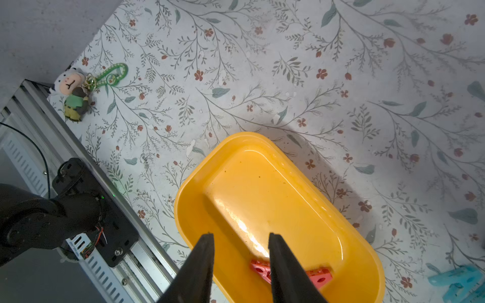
Input: the shallow yellow plastic storage box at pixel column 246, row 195 less than 10 cm from the end effector fingertips
Output: No
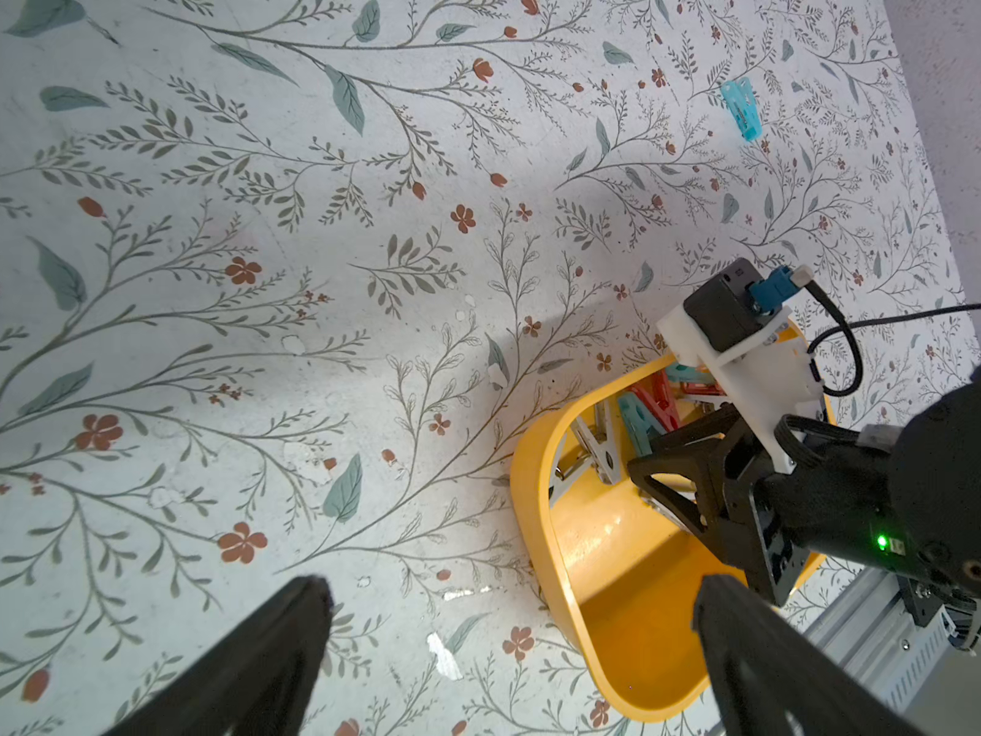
Input: the shallow yellow plastic storage box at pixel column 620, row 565 less than 50 cm from the end effector fingertips
Output: Yes
